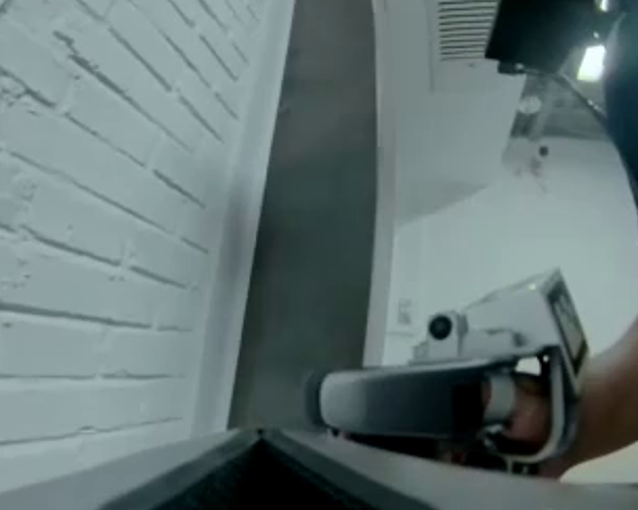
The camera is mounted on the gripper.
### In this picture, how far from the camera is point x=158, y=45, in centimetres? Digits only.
31.3

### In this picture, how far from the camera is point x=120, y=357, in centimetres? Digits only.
28.3

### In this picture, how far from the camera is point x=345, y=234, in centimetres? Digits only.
52.0

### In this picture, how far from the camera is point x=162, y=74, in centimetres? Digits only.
32.4

